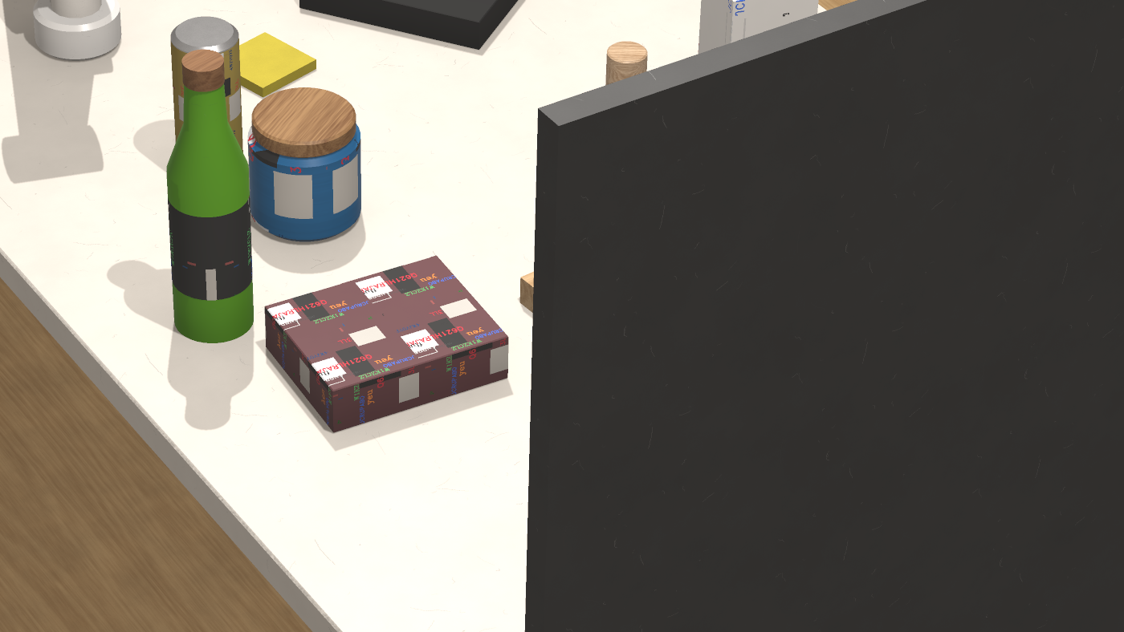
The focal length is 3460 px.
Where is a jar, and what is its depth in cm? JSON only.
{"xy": [304, 164], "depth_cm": 264.4}
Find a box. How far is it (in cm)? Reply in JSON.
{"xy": [385, 342], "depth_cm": 252.5}
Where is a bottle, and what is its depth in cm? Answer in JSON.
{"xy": [209, 212], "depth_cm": 251.3}
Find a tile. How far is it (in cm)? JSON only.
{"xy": [271, 64], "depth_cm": 287.9}
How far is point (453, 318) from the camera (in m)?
2.551
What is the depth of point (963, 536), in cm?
222.2
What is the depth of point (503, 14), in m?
2.961
